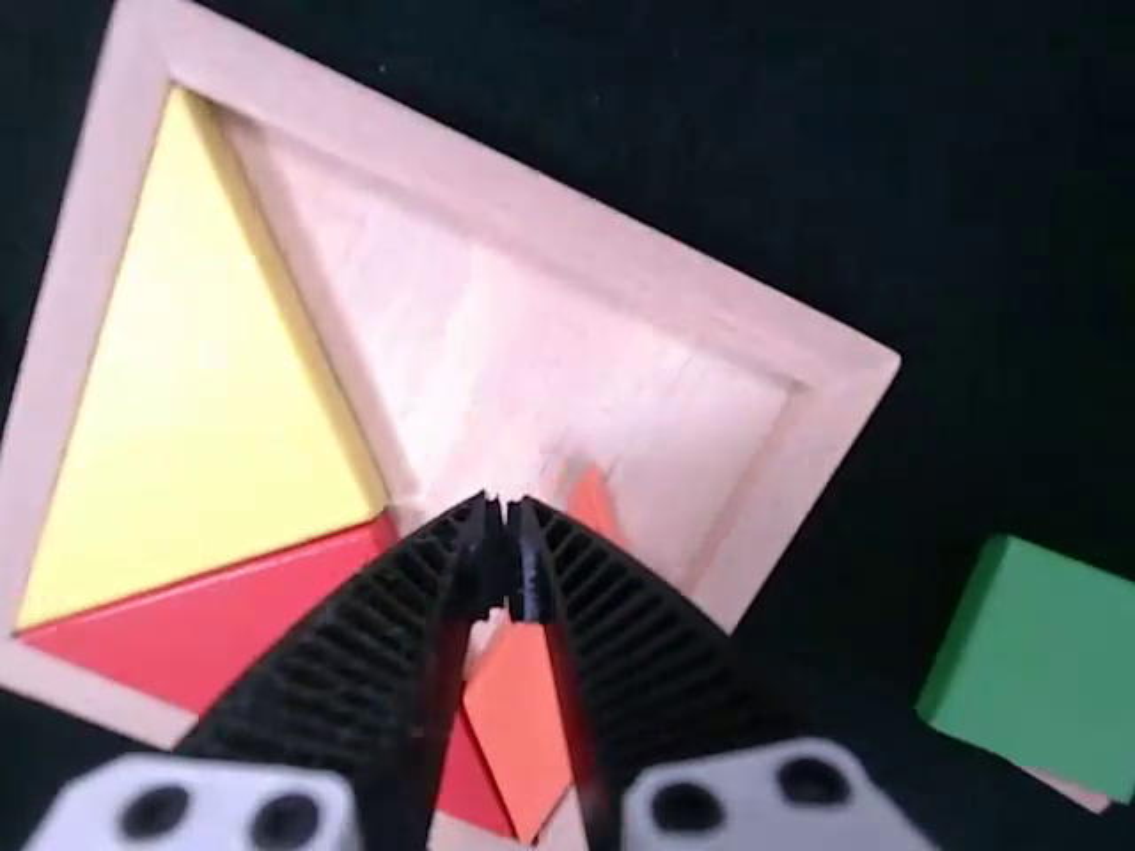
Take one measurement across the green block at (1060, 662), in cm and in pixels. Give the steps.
True size: about 3.5 cm
Endpoints: (1017, 765), (1100, 569)
Size in pixels = sqrt((1100 - 1017)^2 + (765 - 569)^2) = 213 px
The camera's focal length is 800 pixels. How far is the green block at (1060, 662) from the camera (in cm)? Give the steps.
Distance from the camera = focal length * true size / size in pixels = 800 * 3.5 / 213 = 13.1 cm
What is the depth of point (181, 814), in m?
0.07
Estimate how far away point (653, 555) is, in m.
0.14
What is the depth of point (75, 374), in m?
0.13
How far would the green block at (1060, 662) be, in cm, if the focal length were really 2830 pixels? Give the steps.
Distance from the camera = focal length * true size / size in pixels = 2830 * 3.5 / 213 = 46.5 cm
